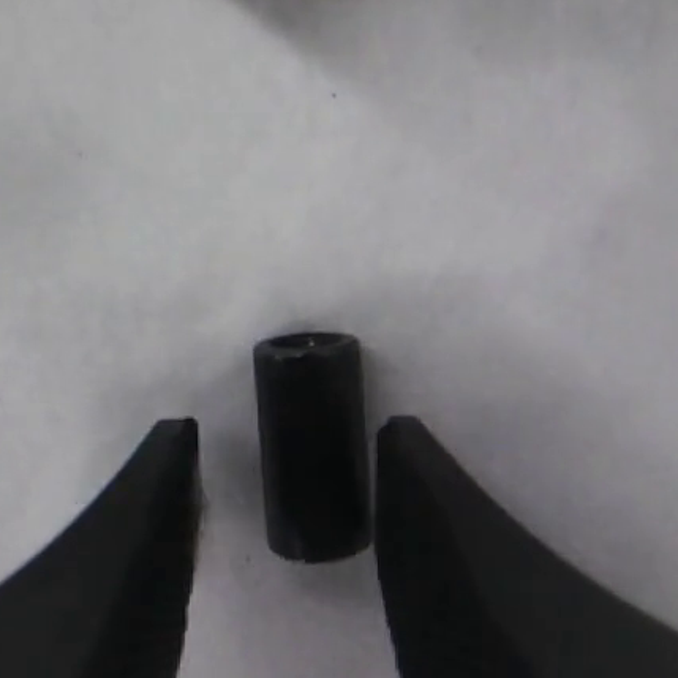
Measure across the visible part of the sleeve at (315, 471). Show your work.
Actual size ≈ 3.7 cm
Endpoints: (305, 332), (322, 562)
Size in the image = √((322 - 305)² + (562 - 332)²) = 231 px
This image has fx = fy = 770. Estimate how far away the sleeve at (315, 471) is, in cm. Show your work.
Depth = focal length × actual size / size in the image = 770 × 3.7 / 231 = 12.3 cm
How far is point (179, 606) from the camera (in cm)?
9.0
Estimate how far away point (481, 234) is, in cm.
13.8
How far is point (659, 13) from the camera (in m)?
0.14
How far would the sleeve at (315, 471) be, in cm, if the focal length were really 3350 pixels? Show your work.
Depth = focal length × actual size / size in the image = 3350 × 3.7 / 231 = 53.7 cm
